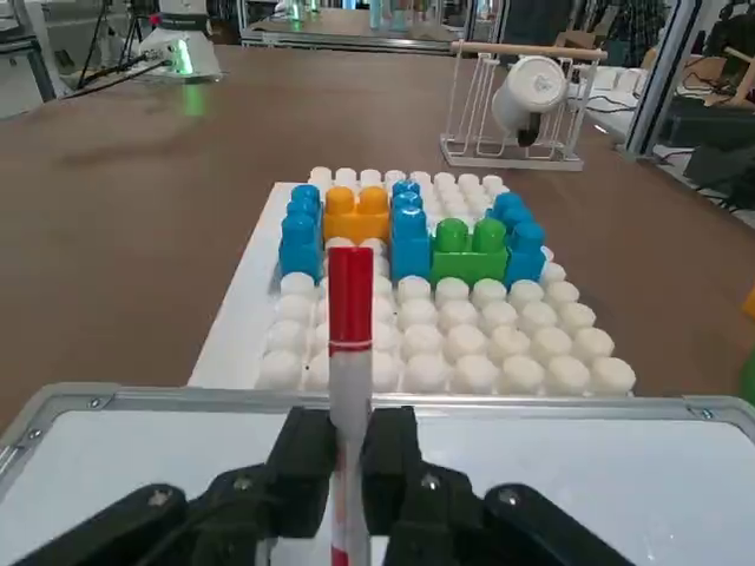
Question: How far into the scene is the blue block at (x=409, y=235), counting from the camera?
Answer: approx. 37.0 centimetres

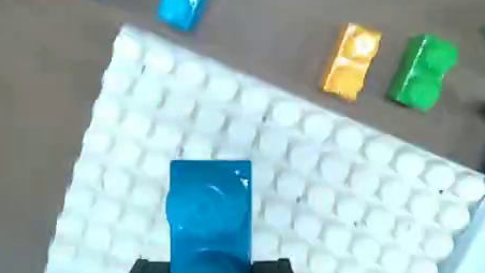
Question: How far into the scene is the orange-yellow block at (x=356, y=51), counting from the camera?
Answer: approx. 36.1 centimetres

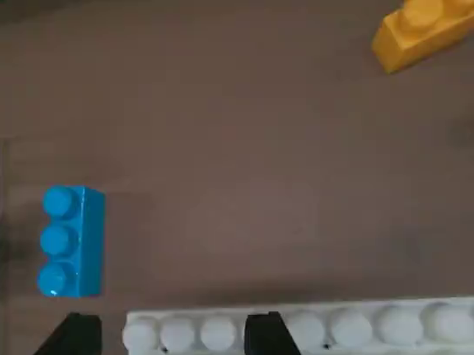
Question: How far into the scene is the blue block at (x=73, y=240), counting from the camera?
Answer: approx. 27.7 centimetres

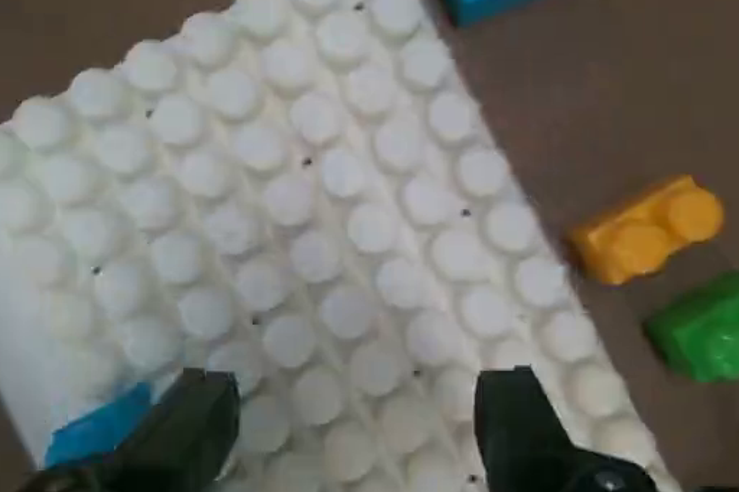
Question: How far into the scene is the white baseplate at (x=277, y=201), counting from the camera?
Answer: approx. 28.2 centimetres

